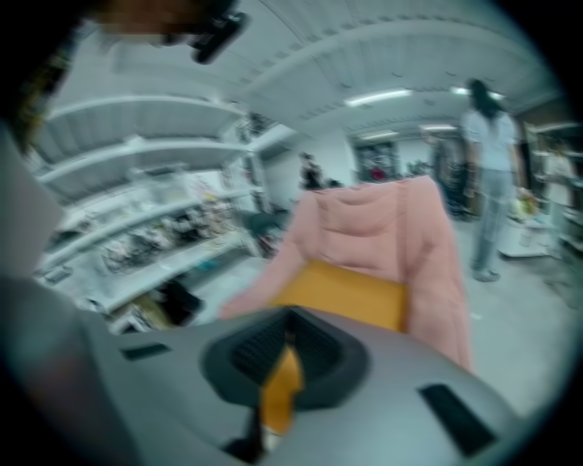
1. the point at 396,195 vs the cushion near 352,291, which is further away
The point at 396,195.
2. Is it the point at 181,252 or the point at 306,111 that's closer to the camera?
The point at 181,252.
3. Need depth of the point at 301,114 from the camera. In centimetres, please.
277.1 cm.
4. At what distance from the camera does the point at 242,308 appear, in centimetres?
37.6 cm.
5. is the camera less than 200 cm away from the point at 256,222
Yep.
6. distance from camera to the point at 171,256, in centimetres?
101.3 cm.
